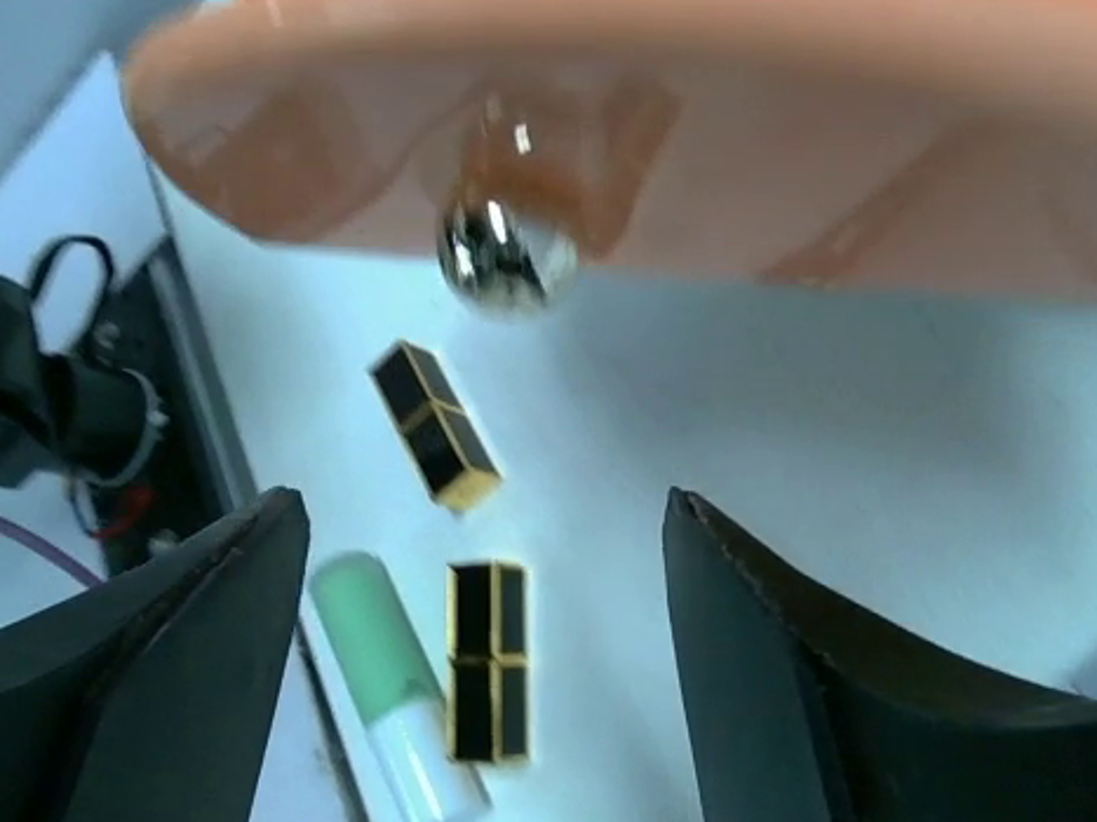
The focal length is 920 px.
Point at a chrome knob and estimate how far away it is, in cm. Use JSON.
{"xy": [508, 261], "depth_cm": 13.5}
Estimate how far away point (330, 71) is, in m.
0.121
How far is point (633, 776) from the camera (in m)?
0.326
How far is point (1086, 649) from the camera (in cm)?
26.1
